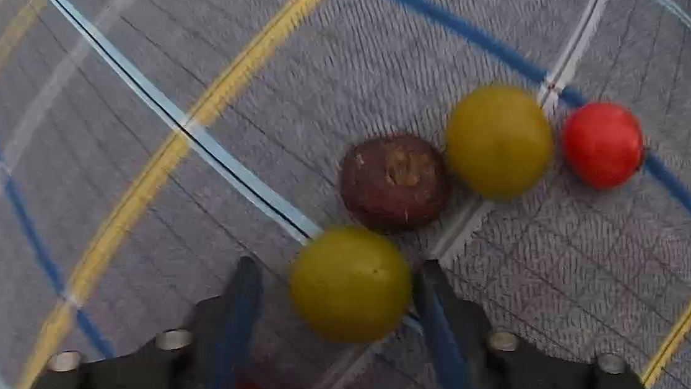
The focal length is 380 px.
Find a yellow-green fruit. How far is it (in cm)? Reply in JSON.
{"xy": [350, 285], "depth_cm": 9.8}
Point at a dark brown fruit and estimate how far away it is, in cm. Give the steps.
Pixel: (395, 183)
Edge pixels: (386, 134), (404, 231)
Apparent span = √((404 − 386)² + (231 − 134)²) = 99 px
Real span ≈ 3.1 cm
Depth = focal length × real span / apparent span = 380 × 3.1 / 99 = 11.9 cm
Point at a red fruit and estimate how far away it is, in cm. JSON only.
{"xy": [602, 145], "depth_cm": 10.2}
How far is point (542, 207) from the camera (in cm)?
12.4
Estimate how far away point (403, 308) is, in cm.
10.6
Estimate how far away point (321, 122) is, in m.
0.145
